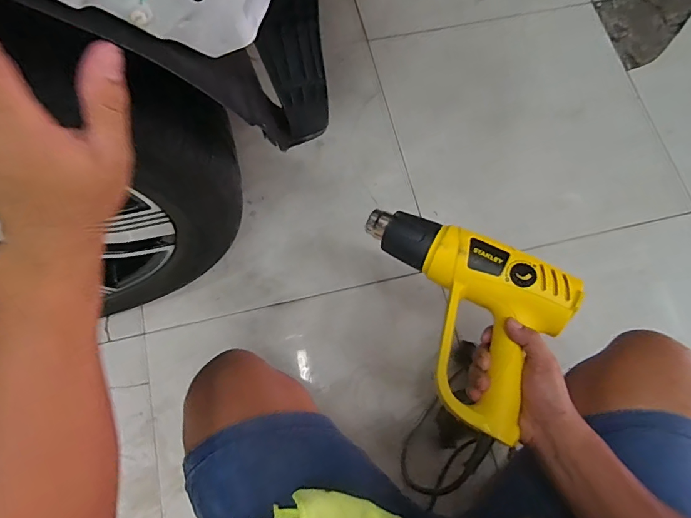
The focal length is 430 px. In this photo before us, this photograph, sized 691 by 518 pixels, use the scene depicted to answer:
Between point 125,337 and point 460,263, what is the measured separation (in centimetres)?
67.8

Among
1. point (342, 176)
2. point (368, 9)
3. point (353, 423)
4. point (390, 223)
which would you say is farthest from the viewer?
point (368, 9)

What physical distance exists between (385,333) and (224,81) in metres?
0.61

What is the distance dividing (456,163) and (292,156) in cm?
37.2

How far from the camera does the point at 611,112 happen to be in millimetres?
979

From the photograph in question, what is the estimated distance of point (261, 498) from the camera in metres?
0.45

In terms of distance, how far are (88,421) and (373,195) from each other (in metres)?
0.73

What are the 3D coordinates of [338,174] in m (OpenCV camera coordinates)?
(-0.015, -0.181, 0.922)

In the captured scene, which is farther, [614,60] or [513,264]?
[614,60]

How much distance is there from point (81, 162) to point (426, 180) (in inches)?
31.58

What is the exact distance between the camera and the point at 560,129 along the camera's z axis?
1013 millimetres

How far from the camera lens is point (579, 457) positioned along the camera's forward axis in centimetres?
40.9

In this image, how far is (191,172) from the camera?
1.560 ft

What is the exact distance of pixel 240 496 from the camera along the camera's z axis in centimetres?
44.5

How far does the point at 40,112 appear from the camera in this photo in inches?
8.49

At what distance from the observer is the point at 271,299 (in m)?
0.89

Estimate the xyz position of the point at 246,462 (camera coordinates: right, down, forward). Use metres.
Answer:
(-0.106, 0.218, 0.462)

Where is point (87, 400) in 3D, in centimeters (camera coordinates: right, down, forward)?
(-16.3, 8.9, 27.1)

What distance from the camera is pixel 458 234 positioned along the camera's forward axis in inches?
19.42

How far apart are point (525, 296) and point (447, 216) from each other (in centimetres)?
47.3

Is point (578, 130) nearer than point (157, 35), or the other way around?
point (157, 35)

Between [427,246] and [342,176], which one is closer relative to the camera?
[427,246]

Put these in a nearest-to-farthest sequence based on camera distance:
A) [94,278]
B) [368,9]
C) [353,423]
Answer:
[94,278] < [353,423] < [368,9]
